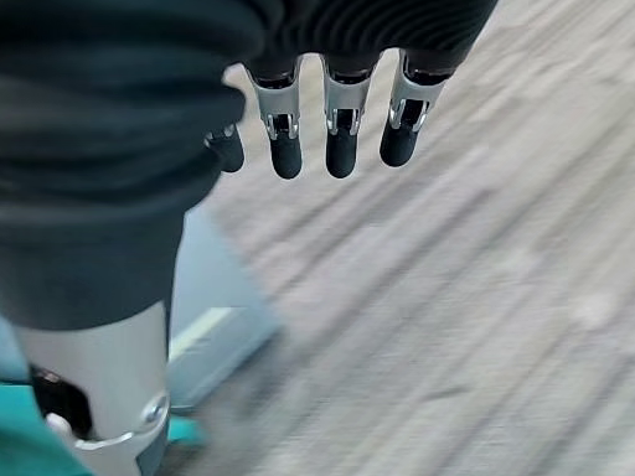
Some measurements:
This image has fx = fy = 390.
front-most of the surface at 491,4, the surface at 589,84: the surface at 491,4
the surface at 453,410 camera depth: 18 inches
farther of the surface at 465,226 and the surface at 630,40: the surface at 630,40
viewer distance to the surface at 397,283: 23 inches
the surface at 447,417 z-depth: 18 inches
